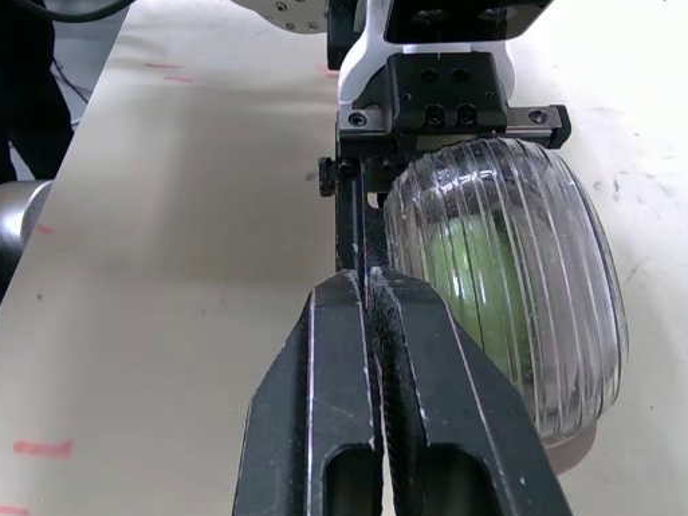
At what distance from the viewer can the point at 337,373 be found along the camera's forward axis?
0.07 metres

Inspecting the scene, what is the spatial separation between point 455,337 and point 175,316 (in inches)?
6.07

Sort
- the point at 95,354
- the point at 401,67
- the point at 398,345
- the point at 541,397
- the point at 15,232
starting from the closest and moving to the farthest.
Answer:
the point at 398,345, the point at 541,397, the point at 401,67, the point at 95,354, the point at 15,232

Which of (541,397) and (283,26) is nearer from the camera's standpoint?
(541,397)

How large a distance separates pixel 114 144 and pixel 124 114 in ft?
0.07

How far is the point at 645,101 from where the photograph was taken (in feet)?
0.95

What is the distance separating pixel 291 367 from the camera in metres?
0.07

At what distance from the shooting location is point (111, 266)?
213 millimetres

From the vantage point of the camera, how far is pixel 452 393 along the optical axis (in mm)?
64

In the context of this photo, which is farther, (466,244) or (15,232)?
(15,232)

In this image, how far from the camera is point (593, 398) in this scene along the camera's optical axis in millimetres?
100

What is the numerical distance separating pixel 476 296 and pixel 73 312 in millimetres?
168

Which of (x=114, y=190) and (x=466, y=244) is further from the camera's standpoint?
(x=114, y=190)

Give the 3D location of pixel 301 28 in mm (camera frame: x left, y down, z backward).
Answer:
(20, -107, -240)

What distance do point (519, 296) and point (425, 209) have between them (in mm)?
27

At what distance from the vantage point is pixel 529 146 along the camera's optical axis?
11.7cm

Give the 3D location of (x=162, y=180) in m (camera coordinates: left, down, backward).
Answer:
(0.085, -0.037, -0.239)

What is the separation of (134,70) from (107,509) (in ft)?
0.73

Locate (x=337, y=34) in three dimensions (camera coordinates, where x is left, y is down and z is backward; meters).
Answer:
(0.003, -0.089, -0.206)

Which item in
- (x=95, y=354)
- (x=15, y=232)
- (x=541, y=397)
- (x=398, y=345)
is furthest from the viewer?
(x=15, y=232)

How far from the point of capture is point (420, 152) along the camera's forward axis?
151 millimetres

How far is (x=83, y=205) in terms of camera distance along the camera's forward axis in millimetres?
230

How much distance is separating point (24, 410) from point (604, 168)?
0.27m
